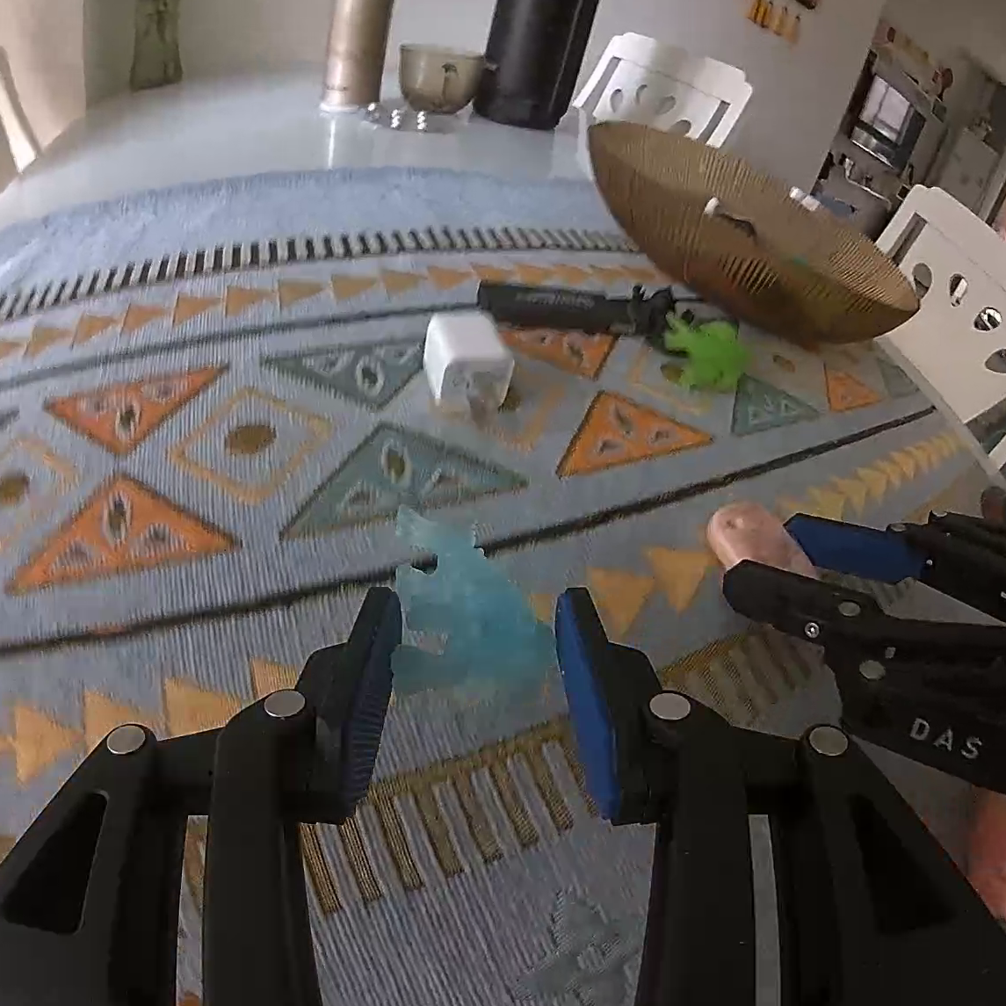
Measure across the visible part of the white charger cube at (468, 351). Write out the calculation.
Actual span ~ 4.0 cm
Edge pixels: (468, 312), (468, 415)
Apparent span = 415 - 312 = 103 px
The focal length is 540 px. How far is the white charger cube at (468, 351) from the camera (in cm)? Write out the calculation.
Depth = focal length * actual span / apparent span = 540 * 4.0 / 103 = 21.0 cm
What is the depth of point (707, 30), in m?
0.859
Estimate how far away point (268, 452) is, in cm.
17.7
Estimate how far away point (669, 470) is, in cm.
20.8
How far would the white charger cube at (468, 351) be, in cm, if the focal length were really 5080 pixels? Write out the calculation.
Depth = focal length * actual span / apparent span = 5080 * 4.0 / 103 = 197.3 cm
